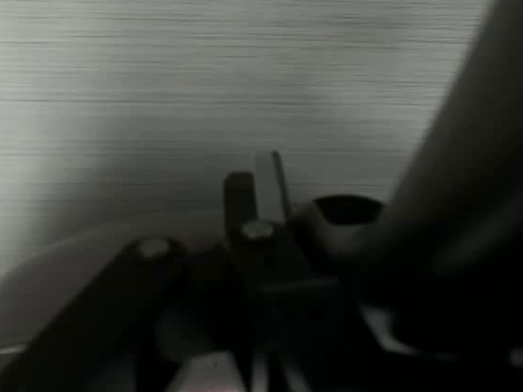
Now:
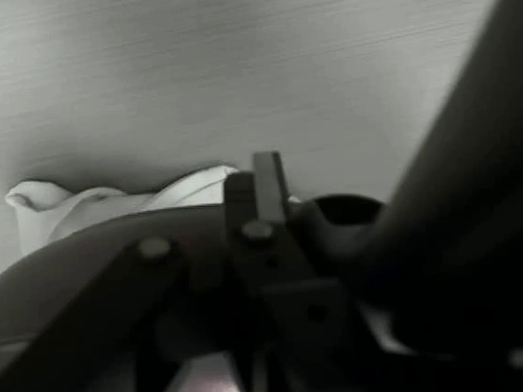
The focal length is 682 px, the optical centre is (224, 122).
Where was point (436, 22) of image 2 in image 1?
hidden
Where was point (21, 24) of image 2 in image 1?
out of view
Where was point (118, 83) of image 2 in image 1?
out of view
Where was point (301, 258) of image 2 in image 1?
on the gripper
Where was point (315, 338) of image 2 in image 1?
on the gripper
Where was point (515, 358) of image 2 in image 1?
on the gripper
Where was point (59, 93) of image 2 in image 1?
out of view
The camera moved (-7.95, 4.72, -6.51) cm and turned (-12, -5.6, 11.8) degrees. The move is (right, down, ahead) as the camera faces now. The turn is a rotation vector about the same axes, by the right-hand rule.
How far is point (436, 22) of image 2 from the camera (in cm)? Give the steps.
Same point in image 1: hidden, so can't triangulate
Estimated depth ≈ 46.1 cm
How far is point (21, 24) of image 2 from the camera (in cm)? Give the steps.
Same point in image 1: out of view, so can't triangulate
Estimated depth ≈ 43.5 cm
